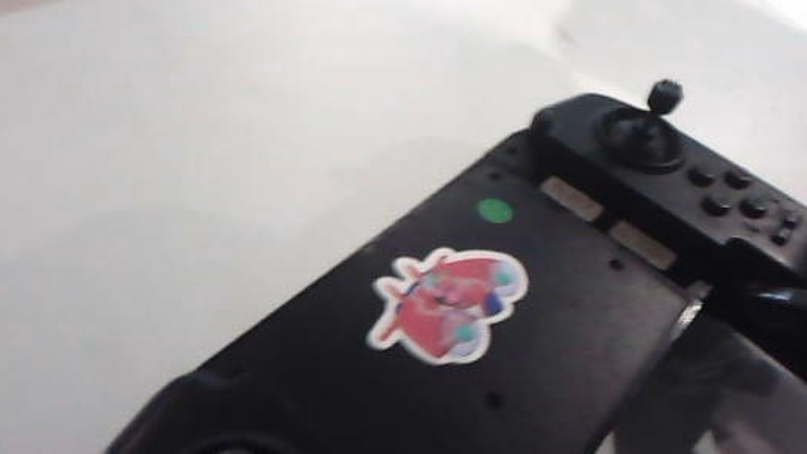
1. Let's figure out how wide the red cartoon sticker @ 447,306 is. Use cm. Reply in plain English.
The real width of the red cartoon sticker @ 447,306 is roughly 3.7 centimetres.
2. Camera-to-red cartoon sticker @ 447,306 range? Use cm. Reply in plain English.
In this image, the depth of the red cartoon sticker @ 447,306 is roughly 18.7 centimetres.
